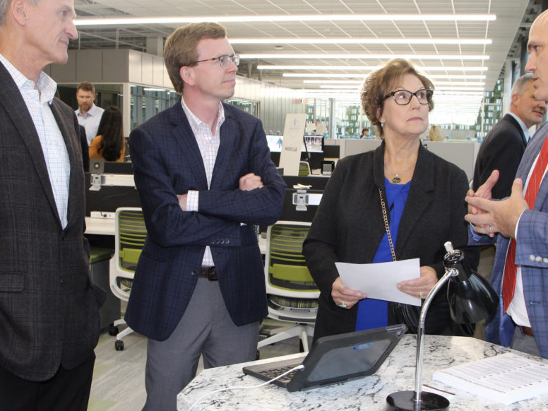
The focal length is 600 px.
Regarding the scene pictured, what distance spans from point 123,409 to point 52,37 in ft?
6.98

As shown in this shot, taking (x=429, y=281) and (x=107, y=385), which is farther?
(x=107, y=385)

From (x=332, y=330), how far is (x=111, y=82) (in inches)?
483

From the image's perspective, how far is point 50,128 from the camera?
5.50ft

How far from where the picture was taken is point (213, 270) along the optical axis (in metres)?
1.97

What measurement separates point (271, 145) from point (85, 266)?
26.0 feet

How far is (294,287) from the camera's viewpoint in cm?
361

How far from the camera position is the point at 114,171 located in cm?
498

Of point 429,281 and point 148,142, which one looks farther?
point 148,142

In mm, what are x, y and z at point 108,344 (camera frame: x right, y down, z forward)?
(-1152, 966, 4181)

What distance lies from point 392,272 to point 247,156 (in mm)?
750

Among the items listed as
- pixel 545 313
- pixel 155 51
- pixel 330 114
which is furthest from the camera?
pixel 330 114

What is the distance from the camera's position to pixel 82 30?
14111 mm

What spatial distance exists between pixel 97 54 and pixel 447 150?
34.5 feet

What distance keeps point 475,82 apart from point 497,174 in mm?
19675

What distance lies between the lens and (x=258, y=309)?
204cm

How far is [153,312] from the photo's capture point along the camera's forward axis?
193 cm

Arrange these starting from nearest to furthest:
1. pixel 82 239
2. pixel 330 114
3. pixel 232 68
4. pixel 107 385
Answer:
pixel 82 239, pixel 232 68, pixel 107 385, pixel 330 114

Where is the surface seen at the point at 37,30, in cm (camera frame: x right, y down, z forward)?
(-63, -47, 161)

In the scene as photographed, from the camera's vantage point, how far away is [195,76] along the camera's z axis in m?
2.03

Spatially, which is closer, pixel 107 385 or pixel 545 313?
pixel 545 313

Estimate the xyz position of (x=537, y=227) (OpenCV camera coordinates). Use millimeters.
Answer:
(628, 53, 1411)

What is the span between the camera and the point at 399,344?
1.61 metres
